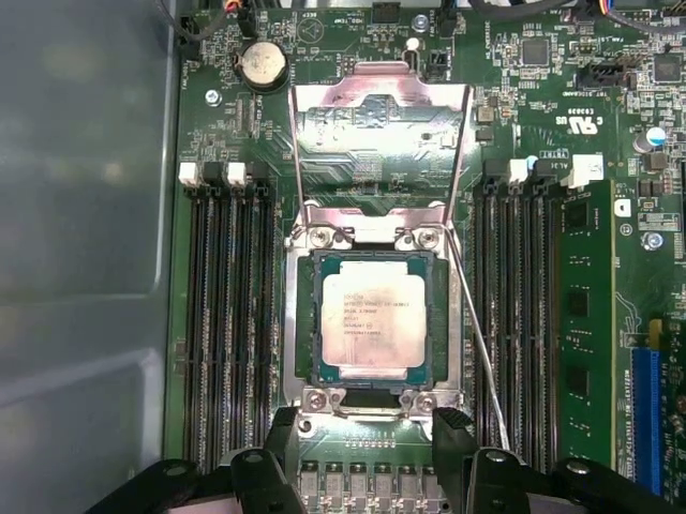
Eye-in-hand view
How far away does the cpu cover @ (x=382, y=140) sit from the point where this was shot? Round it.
0.19 m
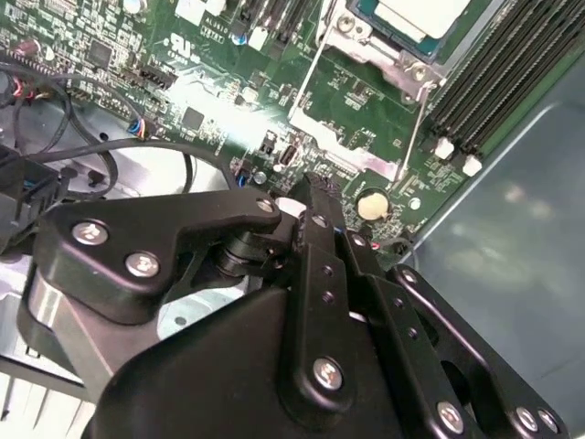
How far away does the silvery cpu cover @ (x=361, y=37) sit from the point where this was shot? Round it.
0.18 m
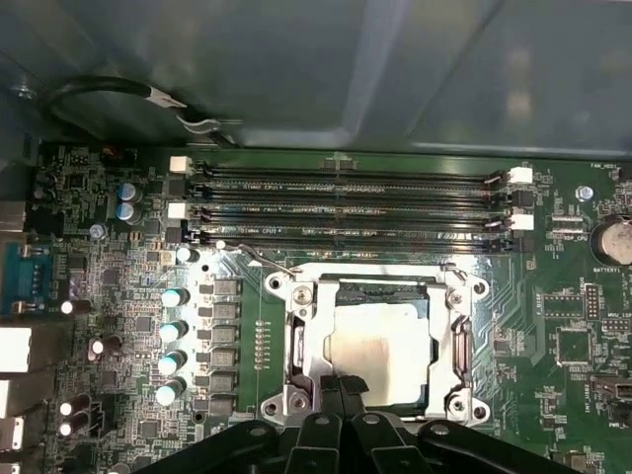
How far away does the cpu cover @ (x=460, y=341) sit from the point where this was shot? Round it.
0.17 m
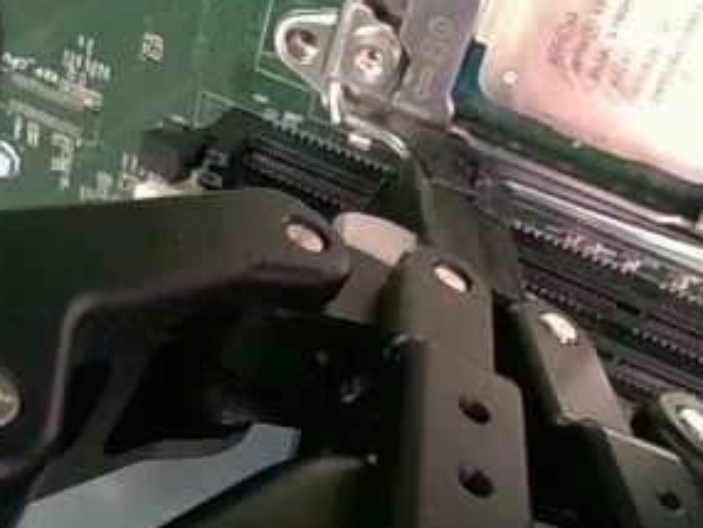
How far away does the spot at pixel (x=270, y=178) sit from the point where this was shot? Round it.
0.17 m
